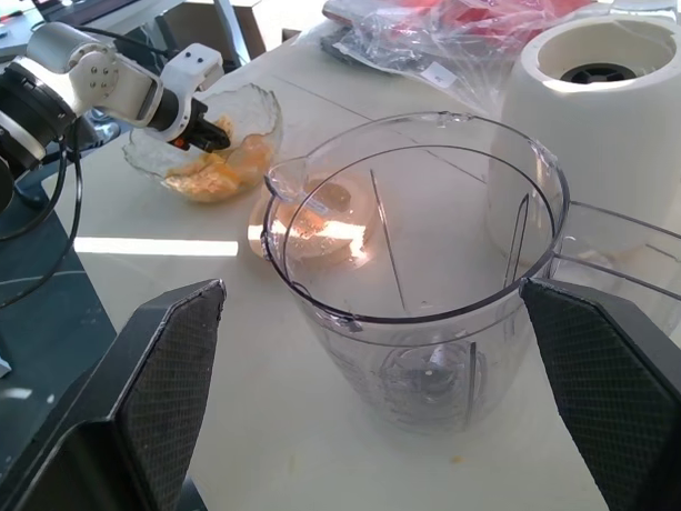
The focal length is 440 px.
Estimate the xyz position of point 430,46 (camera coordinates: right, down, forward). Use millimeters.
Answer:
(114, -267, 561)

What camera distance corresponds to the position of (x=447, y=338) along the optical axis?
15.3cm

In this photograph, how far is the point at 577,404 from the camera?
79 millimetres

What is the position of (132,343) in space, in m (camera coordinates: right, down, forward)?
(-0.032, 0.013, 0.066)

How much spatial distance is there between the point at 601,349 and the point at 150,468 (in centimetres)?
7.2

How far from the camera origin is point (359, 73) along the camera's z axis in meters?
0.651

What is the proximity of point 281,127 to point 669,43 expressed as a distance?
352 millimetres

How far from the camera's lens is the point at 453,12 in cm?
58.4

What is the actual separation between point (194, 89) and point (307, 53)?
1.064 ft

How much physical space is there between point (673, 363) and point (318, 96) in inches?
24.72

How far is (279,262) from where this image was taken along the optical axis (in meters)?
0.180

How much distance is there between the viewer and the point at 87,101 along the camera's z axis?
0.368m

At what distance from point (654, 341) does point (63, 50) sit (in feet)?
1.383

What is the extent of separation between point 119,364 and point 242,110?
0.541m

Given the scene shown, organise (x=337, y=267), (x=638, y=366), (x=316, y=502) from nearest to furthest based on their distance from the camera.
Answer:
1. (x=638, y=366)
2. (x=316, y=502)
3. (x=337, y=267)

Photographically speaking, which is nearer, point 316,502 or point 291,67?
point 316,502

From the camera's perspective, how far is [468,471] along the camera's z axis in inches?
10.81

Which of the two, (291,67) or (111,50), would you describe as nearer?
(111,50)

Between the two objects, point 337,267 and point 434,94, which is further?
point 434,94

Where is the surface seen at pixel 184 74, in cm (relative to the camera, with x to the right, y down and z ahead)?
(-16.5, -19.1, 46.2)

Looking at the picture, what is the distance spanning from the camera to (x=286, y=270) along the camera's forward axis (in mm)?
181

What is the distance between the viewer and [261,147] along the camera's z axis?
1.597 feet

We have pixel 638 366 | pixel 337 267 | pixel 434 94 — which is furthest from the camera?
pixel 434 94
